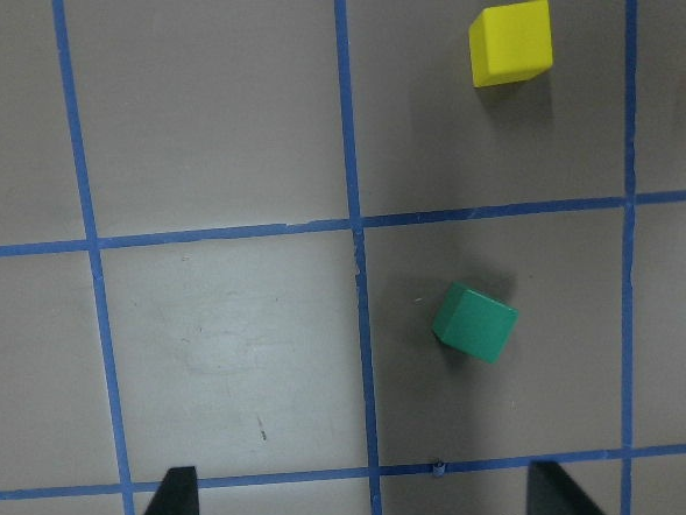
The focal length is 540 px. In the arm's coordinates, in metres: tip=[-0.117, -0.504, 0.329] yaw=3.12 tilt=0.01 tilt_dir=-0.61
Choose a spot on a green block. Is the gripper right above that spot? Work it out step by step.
Green block: pixel (472, 323)
Where the gripper would land: (336, 305)
Error right in the image ≈ 0.110 m
Error up in the image ≈ -0.010 m
Image right, in the arm's axes = (cos(yaw), sin(yaw)) = (cos(3.12), sin(3.12)) = (-1.000, 0.022)
Image up, in the arm's axes = (-sin(yaw), cos(yaw)) = (-0.022, -1.000)
Move = error right × image right + error up × image up = 0.110 × (-1.000, 0.022) + (-0.010) × (-0.022, -1.000) = (-0.110, 0.012) m
New position = tip + move = (-0.117, -0.504) + (-0.110, 0.012) = (-0.227, -0.492) m
Length of the move = √((-0.110)² + 0.012²) = 0.111 m
Lined up (within 0.02 m)? 0.111 ≥ 0.02, so no
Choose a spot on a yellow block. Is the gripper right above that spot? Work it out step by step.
Yellow block: pixel (508, 35)
Where the gripper would land: (336, 305)
Error right in the image ≈ 0.133 m
Error up in the image ≈ 0.215 m
Image right, in the arm's axes = (cos(yaw), sin(yaw)) = (cos(3.12), sin(3.12)) = (-1.000, 0.022)
Image up, in the arm's axes = (-sin(yaw), cos(yaw)) = (-0.022, -1.000)
Move = error right × image right + error up × image up = 0.133 × (-1.000, 0.022) + 0.215 × (-0.022, -1.000) = (-0.138, -0.212) m
New position = tip + move = (-0.117, -0.504) + (-0.138, -0.212) = (-0.255, -0.716) m
Length of the move = √((-0.138)² + (-0.212)²) = 0.253 m
Lined up (within 0.02 m)? 0.253 ≥ 0.02, so no
